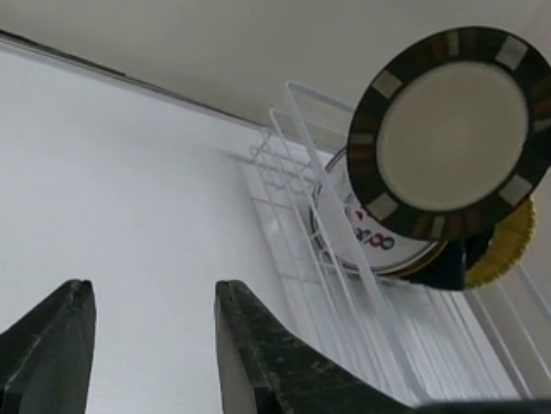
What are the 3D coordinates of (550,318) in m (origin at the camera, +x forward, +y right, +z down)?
(0.903, 0.348, 0.143)

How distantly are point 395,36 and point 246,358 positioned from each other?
87.1 centimetres

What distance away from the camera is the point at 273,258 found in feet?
2.382

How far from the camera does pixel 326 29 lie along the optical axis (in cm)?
86.4

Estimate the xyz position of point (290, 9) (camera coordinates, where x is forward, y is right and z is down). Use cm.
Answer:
(81.6, 1.6, -23.8)

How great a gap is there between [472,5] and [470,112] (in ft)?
1.054

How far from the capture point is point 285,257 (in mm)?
742

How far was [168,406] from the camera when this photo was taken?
0.511 meters

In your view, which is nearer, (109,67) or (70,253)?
(70,253)

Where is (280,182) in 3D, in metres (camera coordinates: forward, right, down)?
(0.838, 0.004, -0.030)

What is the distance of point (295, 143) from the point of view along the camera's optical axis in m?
0.937

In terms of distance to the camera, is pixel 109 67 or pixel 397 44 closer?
pixel 109 67

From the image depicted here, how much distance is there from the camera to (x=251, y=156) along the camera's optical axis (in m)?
0.837

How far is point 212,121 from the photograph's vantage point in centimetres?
83.3

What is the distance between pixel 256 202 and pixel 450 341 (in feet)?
0.980

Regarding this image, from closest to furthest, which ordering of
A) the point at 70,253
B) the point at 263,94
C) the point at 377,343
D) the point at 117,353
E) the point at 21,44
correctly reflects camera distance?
1. the point at 117,353
2. the point at 70,253
3. the point at 21,44
4. the point at 377,343
5. the point at 263,94

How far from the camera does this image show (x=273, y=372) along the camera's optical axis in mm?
91

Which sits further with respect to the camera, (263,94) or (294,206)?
(263,94)

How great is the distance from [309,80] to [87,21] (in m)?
0.325

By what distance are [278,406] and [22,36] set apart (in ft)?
2.368

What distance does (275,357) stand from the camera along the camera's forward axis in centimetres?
9.6

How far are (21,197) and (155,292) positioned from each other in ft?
0.470

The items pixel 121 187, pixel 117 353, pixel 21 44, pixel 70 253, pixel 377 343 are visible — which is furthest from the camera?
pixel 377 343
